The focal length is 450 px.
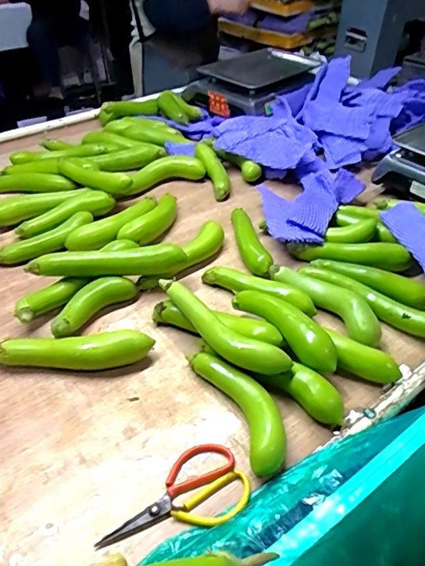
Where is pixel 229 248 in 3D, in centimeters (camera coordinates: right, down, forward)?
(3.4, -6.7, 89.1)

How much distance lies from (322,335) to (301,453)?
16.2 centimetres

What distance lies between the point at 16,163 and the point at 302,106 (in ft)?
2.533

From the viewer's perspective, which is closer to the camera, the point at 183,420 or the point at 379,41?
the point at 183,420

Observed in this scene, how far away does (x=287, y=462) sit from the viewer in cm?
56.7

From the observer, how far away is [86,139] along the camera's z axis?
1211 millimetres

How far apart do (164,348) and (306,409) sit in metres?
0.235

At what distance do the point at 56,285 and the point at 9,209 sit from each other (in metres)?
0.270

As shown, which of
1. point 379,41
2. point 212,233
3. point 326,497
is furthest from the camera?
point 379,41

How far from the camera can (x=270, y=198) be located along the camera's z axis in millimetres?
987

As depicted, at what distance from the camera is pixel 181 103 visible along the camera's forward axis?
52.79 inches

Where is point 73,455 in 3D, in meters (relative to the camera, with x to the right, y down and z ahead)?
(-0.175, 0.218, 0.572)

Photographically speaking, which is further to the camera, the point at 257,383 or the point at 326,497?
the point at 257,383

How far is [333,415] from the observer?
588mm

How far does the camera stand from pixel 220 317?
0.688 m

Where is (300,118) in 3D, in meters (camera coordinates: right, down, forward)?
(0.239, -0.448, 1.230)

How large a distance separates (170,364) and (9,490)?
0.260 m

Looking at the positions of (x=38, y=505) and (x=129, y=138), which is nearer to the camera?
(x=38, y=505)

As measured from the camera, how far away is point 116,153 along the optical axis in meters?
1.133

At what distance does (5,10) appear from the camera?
2.370 metres

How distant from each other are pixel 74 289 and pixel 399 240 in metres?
0.584

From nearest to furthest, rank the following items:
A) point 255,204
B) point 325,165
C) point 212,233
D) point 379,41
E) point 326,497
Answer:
point 326,497, point 212,233, point 255,204, point 325,165, point 379,41

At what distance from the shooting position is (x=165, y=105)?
4.709 ft
